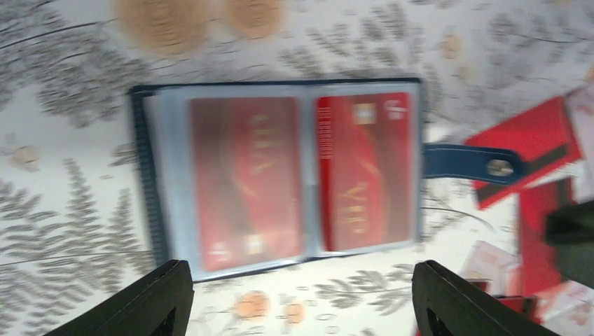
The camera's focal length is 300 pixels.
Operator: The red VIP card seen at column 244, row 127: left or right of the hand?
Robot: left
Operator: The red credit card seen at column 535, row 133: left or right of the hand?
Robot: right
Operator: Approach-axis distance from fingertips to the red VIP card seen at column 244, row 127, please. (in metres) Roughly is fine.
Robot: 0.07 m
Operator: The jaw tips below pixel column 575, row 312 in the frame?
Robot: no
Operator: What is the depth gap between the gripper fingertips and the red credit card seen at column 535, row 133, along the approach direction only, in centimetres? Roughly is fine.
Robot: 13 cm
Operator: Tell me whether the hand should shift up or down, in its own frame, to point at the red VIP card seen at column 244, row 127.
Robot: up
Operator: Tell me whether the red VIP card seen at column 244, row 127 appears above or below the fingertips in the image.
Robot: above
